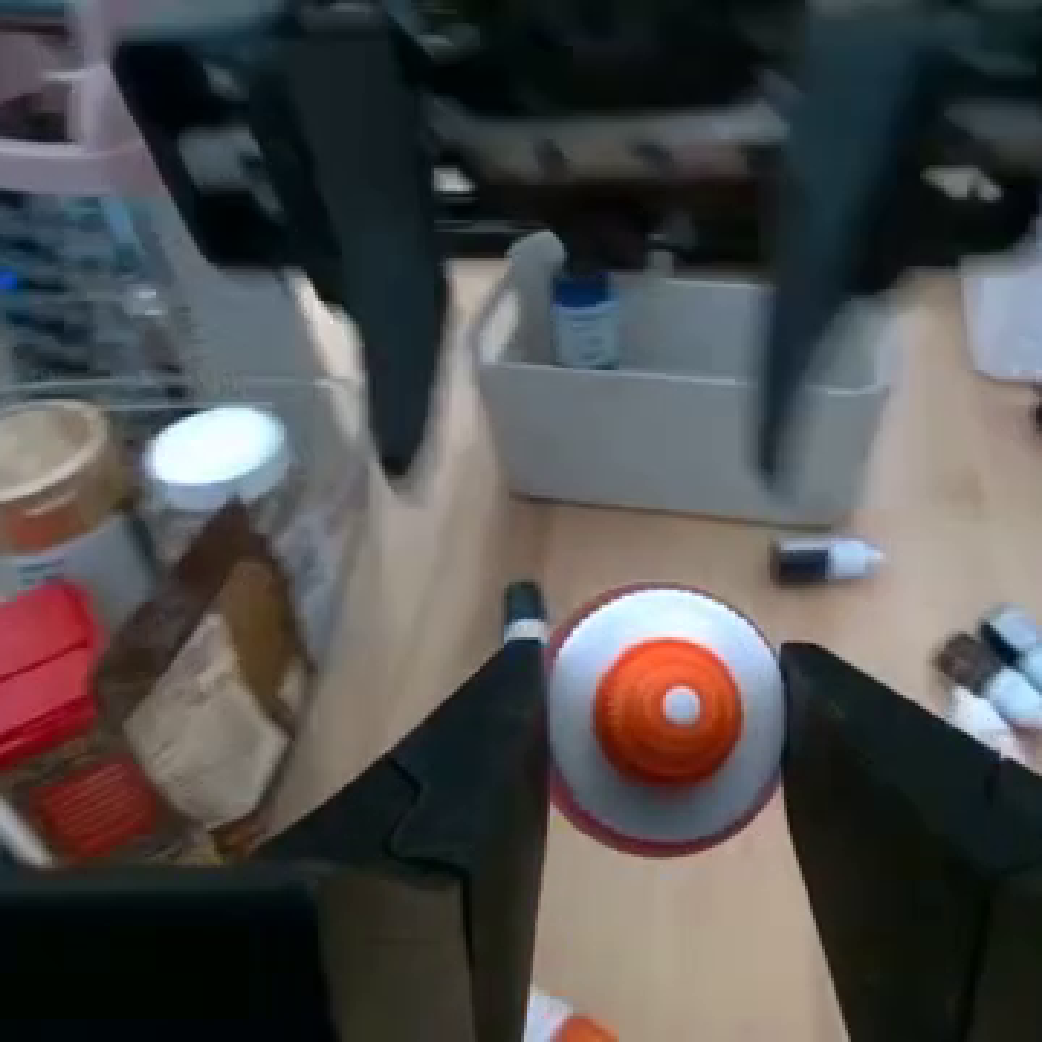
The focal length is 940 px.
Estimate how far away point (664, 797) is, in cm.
9.7
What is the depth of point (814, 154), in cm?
14.6
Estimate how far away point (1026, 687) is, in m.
0.347
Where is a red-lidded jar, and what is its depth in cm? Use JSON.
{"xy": [30, 736], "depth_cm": 26.8}
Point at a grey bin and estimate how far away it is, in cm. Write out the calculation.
Pixel: (626, 435)
Opposite edges: (474, 352), (873, 435)
Span in the image = √((873 - 474)² + (435 - 352)²) = 408 px
Real span ≈ 18.9 cm
Distance from the camera = focal length × real span / span in the image = 940 × 18.9 / 408 = 43.5 cm
